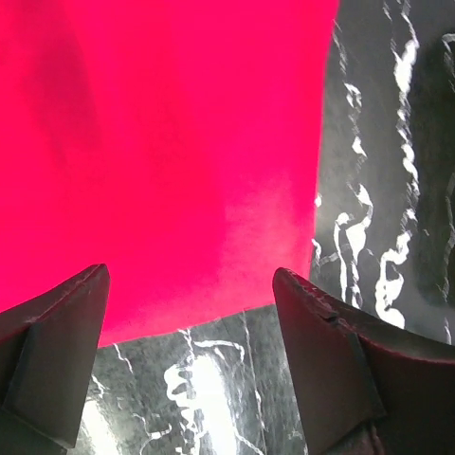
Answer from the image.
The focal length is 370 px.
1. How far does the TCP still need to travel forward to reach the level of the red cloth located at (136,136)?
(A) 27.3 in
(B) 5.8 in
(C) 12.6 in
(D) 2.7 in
D
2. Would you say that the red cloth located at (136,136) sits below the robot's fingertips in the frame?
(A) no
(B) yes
A
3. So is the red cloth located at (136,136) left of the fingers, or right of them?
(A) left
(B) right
A
